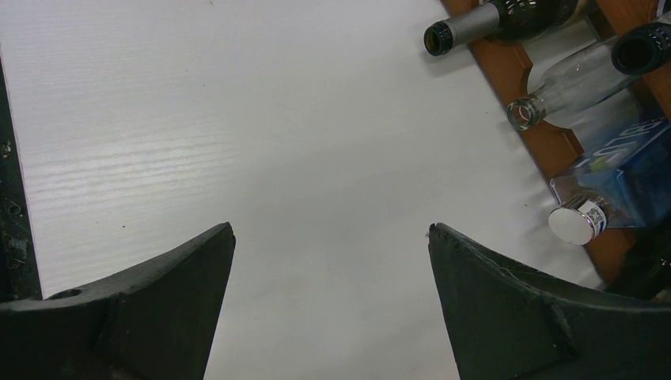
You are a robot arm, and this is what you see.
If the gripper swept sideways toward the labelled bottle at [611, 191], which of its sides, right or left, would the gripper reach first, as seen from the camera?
left

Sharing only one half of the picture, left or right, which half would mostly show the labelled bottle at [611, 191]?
right

